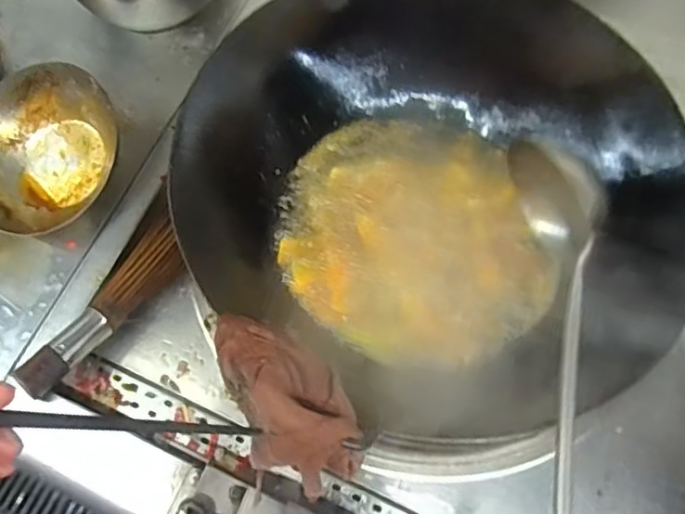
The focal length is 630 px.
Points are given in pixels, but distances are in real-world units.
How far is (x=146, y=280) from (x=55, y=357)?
0.425ft

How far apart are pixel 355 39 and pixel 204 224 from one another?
0.938 feet

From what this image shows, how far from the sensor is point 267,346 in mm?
525

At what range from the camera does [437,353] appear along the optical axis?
64.9cm

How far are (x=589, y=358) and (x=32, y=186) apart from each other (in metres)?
0.621

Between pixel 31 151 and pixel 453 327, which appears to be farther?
pixel 31 151

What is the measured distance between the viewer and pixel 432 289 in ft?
2.222

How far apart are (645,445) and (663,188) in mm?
276

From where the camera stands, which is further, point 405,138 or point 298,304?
point 405,138

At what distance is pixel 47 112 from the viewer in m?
0.727

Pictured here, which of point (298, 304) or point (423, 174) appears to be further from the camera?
point (423, 174)

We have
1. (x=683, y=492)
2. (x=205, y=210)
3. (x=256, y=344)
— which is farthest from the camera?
(x=683, y=492)

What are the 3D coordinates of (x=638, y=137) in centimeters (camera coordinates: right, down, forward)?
(29.2, -12.2, 68.0)

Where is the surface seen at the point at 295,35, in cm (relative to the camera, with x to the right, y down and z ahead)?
(-5.2, -24.6, 68.5)

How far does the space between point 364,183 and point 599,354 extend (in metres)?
0.288

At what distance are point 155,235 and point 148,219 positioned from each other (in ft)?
0.081

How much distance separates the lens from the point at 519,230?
71.5cm

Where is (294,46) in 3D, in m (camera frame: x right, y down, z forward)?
(-0.054, -0.236, 0.692)

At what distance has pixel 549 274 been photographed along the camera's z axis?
27.20 inches

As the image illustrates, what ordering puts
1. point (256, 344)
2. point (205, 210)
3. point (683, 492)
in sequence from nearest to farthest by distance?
point (256, 344) < point (205, 210) < point (683, 492)

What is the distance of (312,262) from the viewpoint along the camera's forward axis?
67.7 centimetres

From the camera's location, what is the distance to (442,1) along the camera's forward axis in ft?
2.354

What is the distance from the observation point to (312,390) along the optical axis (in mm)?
525
